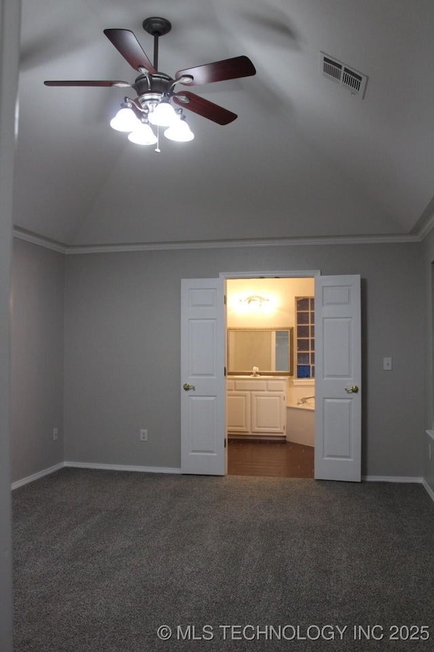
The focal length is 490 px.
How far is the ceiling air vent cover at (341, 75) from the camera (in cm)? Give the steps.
Opposite edges: (320, 63), (366, 88)
True size ≈ 29.5 cm
Size in the image = √((366 − 320)² + (88 − 63)²) = 52 px
Distance = focal length × true size / size in the image = 490 × 29.5 / 52 = 278.0 cm
